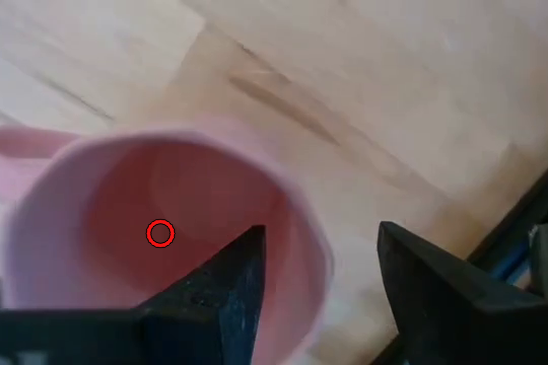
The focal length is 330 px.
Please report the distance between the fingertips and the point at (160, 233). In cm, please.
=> 11 cm
